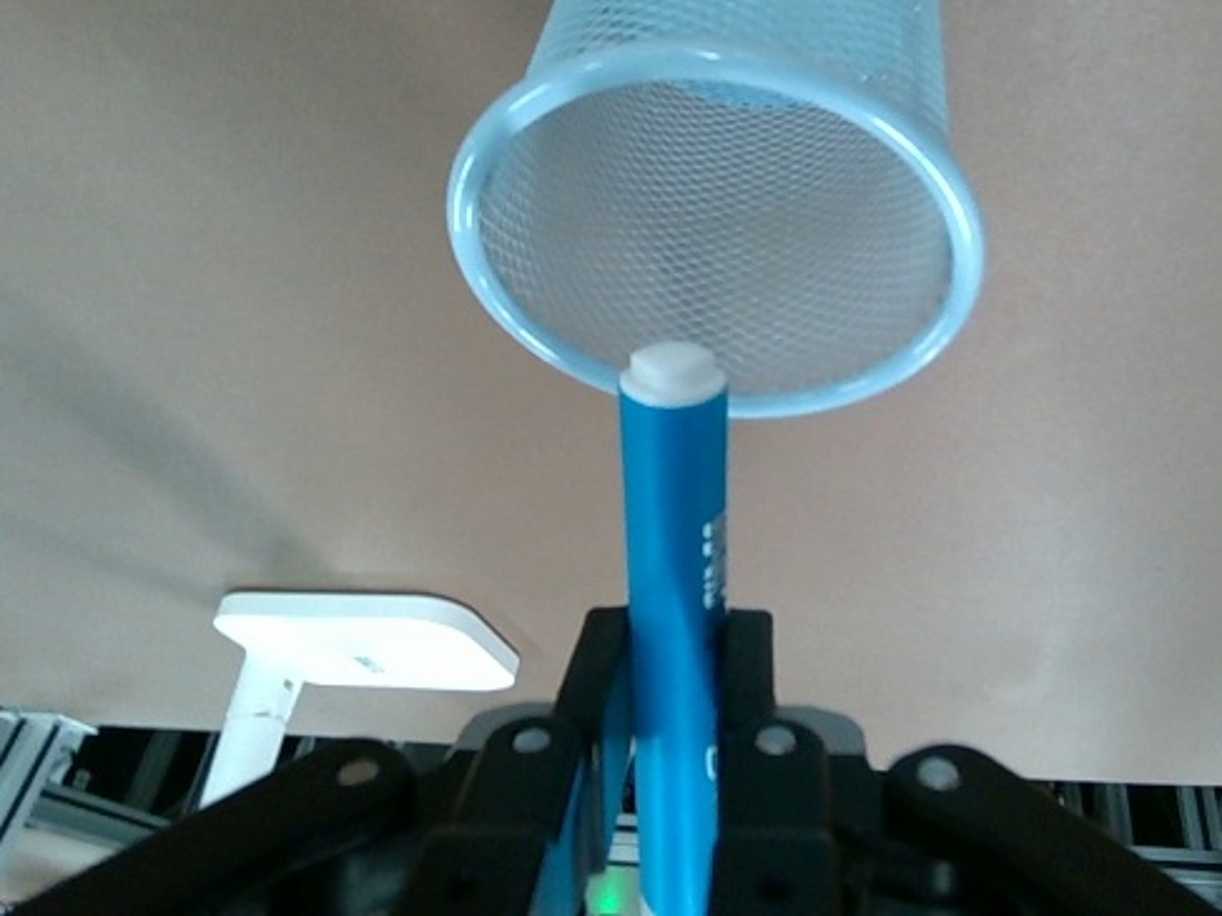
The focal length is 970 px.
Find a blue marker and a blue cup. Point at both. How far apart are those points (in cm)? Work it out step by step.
Blue marker: pixel (671, 591), depth: about 13.9 cm
Blue cup: pixel (769, 13), depth: about 13.8 cm
Gap in the image plane: about 8.3 cm
Depth gap = 13.9 - 13.8 = 0.1 cm
Straight-line distance = sqrt(gap in the image plane^2 + depth gap^2) = sqrt(8.3^2 + 0.1^2) = 8.3 cm
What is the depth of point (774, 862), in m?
0.090
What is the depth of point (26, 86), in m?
0.270
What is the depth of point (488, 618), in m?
0.575
